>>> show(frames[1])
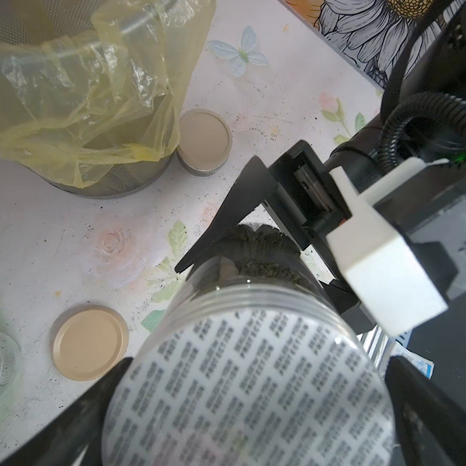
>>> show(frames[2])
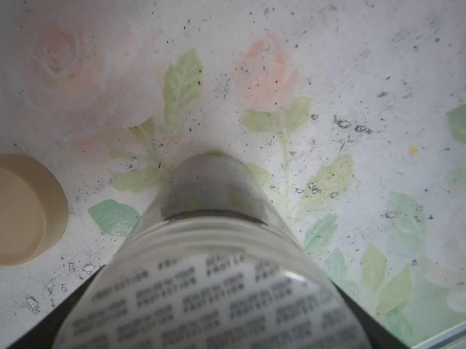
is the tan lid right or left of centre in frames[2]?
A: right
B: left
B: left
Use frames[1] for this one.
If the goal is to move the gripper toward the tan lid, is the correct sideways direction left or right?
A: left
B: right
A: left
